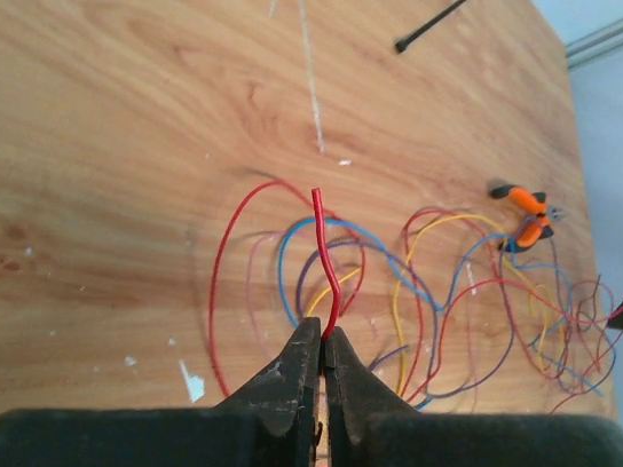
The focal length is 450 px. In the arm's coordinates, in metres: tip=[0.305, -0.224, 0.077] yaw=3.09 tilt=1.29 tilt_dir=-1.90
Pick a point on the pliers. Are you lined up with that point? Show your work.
Pliers: pixel (538, 229)
Going straight down, the gripper lands at: (221, 351)
Error right in the image ≈ 0.327 m
Error up in the image ≈ 0.155 m
Image right, in the arm's axes = (cos(yaw), sin(yaw)) = (cos(3.09), sin(3.09)) = (-0.999, 0.052)
Image up, in the arm's axes = (-sin(yaw), cos(yaw)) = (-0.052, -0.999)
Move = error right · image right + error up · image up = 0.327 · (-0.999, 0.052) + 0.155 · (-0.052, -0.999) = (-0.335, -0.138) m
Goal = tip + move = (0.305, -0.224) + (-0.335, -0.138) = (-0.030, -0.362) m
Length of the move = √((-0.335)² + (-0.138)²) = 0.362 m
Lined up (within 0.02 m)? 0.362 ≥ 0.02, so no
